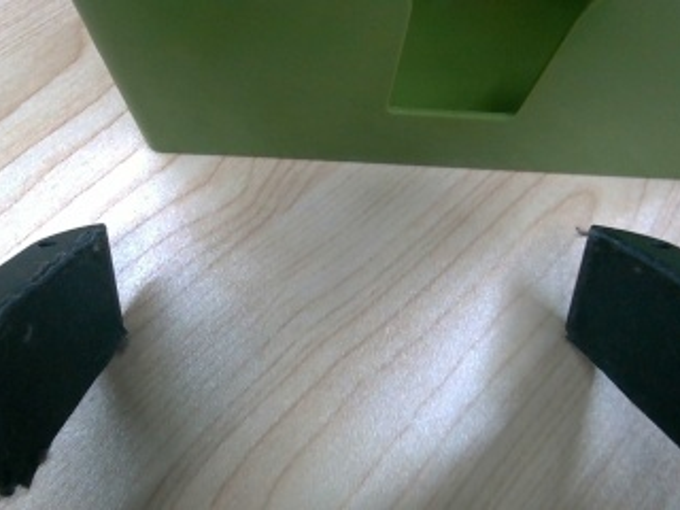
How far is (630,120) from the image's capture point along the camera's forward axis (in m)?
0.109

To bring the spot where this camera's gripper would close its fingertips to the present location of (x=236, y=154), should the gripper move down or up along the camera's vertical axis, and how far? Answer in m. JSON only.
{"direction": "up", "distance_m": 0.029}

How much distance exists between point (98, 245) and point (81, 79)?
76 mm

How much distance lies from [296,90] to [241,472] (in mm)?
81

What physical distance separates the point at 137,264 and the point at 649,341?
0.341 feet

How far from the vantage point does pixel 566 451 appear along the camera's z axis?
10.1cm

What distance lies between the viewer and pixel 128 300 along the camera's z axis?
0.104m

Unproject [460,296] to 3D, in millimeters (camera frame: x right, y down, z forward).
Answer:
(28, 10, 112)

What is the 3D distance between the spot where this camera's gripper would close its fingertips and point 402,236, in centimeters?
1.5

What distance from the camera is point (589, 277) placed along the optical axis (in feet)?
0.292

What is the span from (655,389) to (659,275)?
19 millimetres

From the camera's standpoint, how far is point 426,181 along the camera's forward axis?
124 mm

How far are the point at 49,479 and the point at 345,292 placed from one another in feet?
0.241

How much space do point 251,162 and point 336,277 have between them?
1.52 inches

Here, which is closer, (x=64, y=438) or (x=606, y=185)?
(x=64, y=438)

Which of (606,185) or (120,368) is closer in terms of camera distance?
(120,368)

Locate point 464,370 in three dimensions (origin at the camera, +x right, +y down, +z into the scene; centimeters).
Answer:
(2.8, 2.6, 10.6)

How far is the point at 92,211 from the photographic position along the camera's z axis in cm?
11.2

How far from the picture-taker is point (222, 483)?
92 mm

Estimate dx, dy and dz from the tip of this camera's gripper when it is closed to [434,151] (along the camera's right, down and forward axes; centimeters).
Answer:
(2.1, -2.8, 0.7)

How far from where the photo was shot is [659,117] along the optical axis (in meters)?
0.109

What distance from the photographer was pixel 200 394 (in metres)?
0.099

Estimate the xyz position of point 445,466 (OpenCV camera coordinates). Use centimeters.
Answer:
(2.2, 4.4, 9.8)

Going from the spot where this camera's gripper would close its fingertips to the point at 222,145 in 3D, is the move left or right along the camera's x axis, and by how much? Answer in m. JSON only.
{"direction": "left", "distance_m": 0.033}
